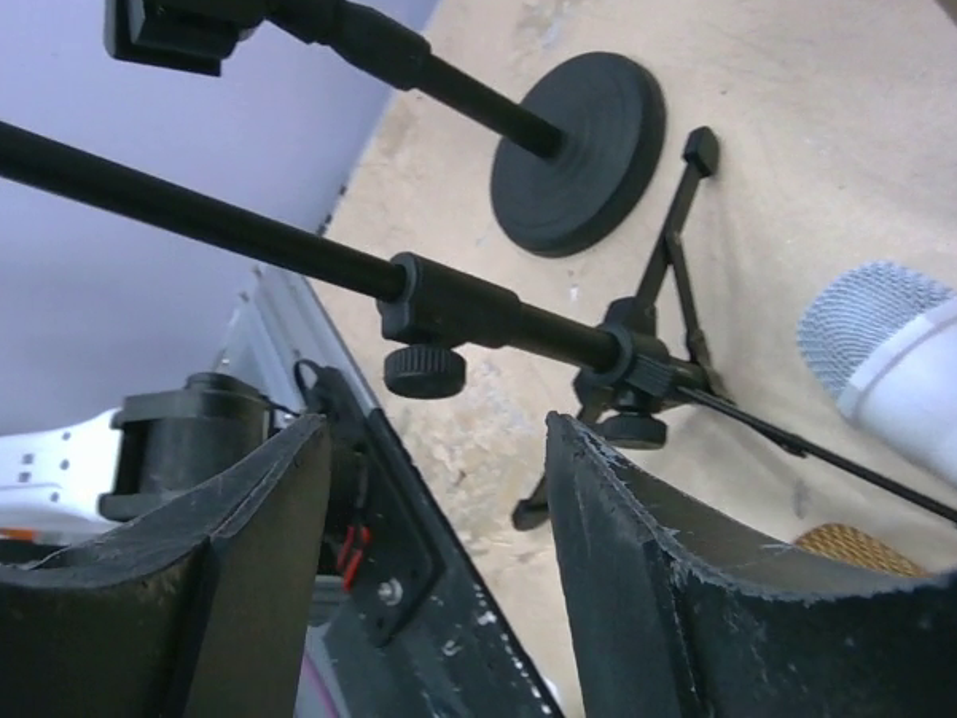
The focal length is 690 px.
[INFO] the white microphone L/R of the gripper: Right.
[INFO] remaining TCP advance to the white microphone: 3.4 cm.
